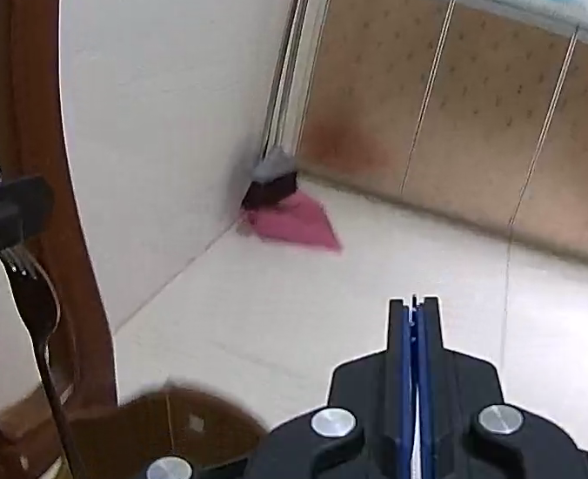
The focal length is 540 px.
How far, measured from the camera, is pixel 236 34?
1144mm

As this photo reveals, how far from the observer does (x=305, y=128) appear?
184.8 cm

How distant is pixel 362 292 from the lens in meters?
1.382

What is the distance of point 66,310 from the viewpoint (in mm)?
318

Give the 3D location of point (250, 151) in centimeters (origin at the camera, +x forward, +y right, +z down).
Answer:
(143.9, -12.2, -23.5)

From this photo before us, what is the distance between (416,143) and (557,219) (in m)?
0.544

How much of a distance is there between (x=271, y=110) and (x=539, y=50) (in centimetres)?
82.1

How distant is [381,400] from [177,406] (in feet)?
0.492

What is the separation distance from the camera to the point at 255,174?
1.466 meters

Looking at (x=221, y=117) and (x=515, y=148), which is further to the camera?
(x=515, y=148)

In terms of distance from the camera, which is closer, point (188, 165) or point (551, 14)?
point (188, 165)

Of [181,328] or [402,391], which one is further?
[181,328]

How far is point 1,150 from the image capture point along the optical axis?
0.270 m

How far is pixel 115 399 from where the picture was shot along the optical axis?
1.212ft

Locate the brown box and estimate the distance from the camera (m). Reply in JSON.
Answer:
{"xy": [163, 442], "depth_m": 0.226}

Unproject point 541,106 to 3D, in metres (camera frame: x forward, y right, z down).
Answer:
(1.486, 0.754, -0.406)

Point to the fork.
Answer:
[36, 303]

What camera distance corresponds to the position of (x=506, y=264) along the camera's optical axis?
5.252 ft

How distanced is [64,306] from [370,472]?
0.945 feet
